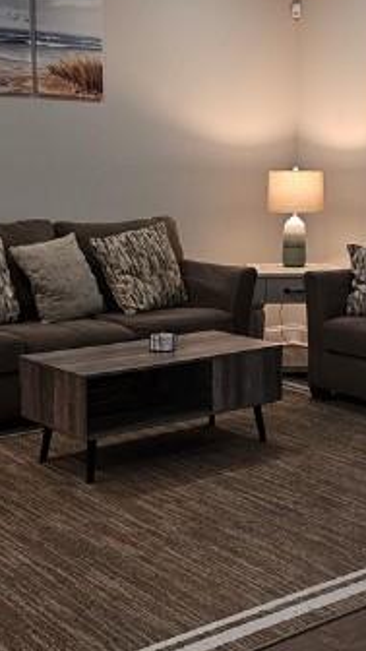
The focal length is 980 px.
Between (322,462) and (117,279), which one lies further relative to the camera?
(117,279)

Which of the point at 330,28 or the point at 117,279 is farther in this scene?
the point at 330,28

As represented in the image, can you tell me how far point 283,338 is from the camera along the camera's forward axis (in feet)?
21.2

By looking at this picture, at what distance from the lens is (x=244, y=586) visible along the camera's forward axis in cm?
287

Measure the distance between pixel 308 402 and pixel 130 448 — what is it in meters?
1.17

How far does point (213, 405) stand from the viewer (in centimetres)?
409

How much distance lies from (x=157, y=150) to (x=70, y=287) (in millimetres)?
1398

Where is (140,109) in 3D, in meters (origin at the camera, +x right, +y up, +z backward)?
(-0.25, 1.30, -5.93)

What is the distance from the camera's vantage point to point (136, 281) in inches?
207

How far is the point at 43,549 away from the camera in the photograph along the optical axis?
318 centimetres

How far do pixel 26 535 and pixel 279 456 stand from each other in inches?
48.5

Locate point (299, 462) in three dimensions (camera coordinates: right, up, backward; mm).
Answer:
(479, -560, -4021)

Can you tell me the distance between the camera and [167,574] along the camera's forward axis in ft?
9.75

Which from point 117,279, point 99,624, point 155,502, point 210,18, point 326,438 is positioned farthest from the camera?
point 210,18

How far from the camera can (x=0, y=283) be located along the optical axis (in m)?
4.82

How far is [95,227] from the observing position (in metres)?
5.46

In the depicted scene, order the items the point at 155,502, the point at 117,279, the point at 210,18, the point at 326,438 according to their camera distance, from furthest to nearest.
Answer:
the point at 210,18 → the point at 117,279 → the point at 326,438 → the point at 155,502

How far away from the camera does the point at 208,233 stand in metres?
6.36

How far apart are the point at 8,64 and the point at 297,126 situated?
2.17 metres

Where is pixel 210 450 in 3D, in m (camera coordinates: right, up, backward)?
(0.12, -0.53, -4.22)

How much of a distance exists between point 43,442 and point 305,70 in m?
3.60

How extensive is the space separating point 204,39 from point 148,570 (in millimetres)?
4051

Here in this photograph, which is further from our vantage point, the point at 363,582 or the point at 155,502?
the point at 155,502
